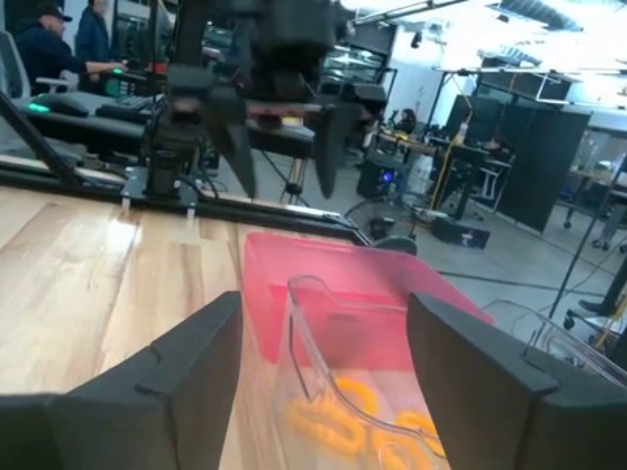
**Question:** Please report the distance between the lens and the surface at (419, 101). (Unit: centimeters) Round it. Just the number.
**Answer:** 537

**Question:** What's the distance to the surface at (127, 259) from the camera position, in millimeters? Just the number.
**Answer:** 516

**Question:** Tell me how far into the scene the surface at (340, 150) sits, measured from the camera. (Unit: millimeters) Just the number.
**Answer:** 360

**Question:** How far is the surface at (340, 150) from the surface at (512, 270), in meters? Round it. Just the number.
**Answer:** 4.05

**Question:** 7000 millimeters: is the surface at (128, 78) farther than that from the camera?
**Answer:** no

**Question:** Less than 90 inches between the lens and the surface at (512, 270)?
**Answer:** no

